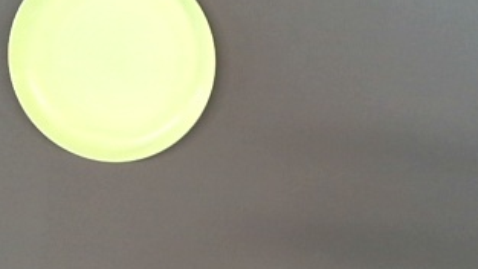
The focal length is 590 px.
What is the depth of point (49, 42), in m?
0.537
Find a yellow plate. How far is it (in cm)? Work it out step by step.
Position in the image: (110, 51)
Endpoints: (8, 58), (214, 58)
Size in pixels = 214 - 8 = 206 px
True size: about 18.7 cm
Depth = focal length * true size / size in pixels = 590 * 18.7 / 206 = 53.6 cm
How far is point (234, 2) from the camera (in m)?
0.530
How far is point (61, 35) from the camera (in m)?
0.536
